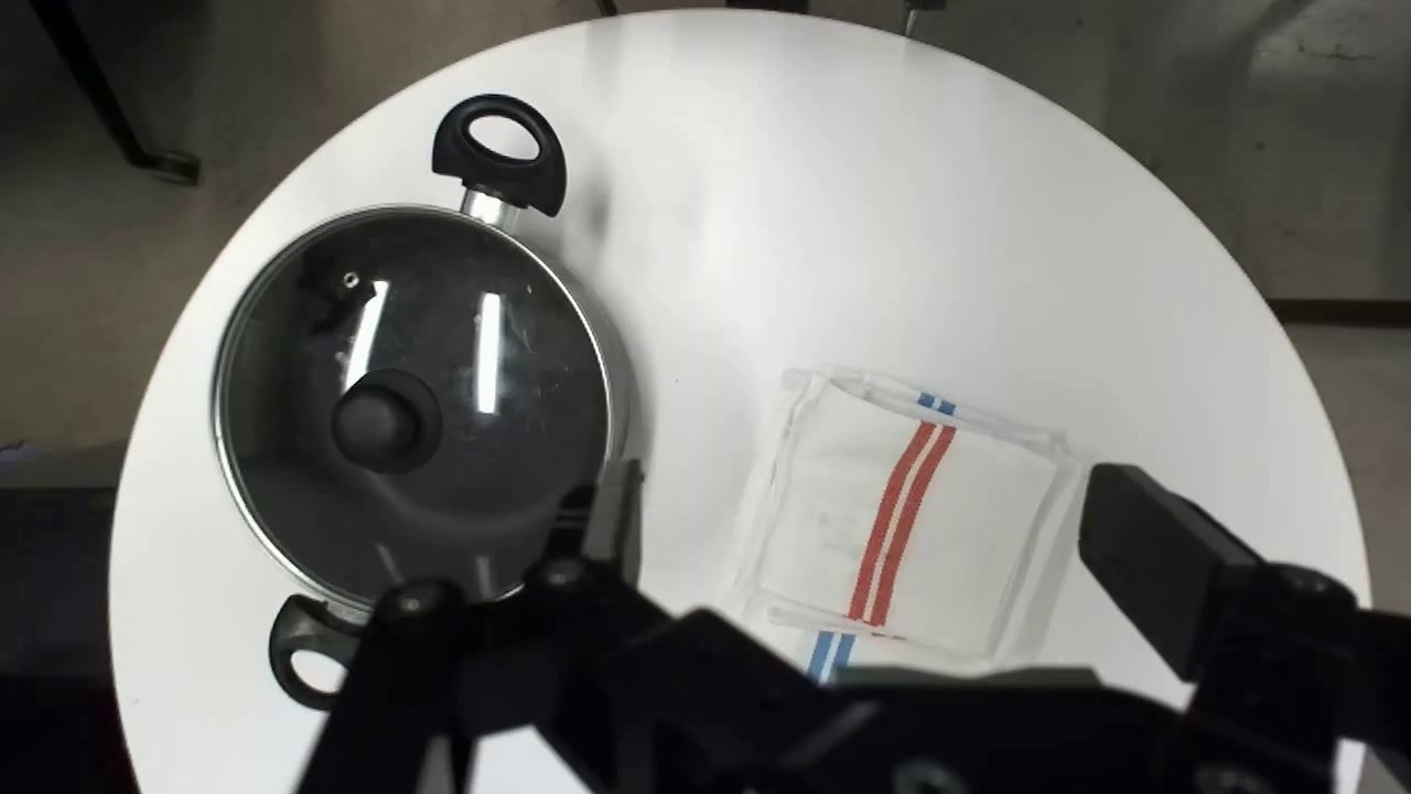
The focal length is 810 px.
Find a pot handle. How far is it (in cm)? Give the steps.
Pixel: (529, 182)
Opposite edges: (440, 124), (567, 172)
Span in pixels = sqrt((567 - 440)**2 + (172 - 124)**2) = 136 px
Actual span ~ 7.6 cm
Distance = focal length * actual span / span in pixels = 810 * 7.6 / 136 = 45.3 cm
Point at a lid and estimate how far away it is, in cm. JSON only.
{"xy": [518, 441], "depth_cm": 58.3}
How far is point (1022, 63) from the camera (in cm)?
124.1
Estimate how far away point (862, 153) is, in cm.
53.5
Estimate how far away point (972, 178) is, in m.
0.53
